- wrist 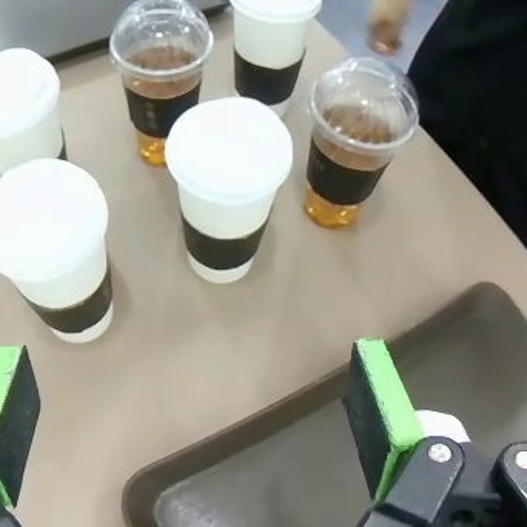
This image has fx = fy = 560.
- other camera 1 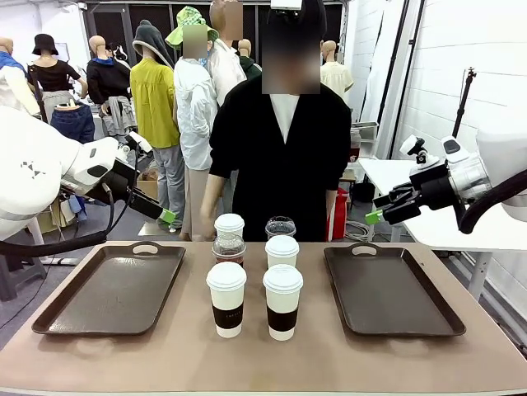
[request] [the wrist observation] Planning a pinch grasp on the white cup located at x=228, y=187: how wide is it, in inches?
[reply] 2.7 inches
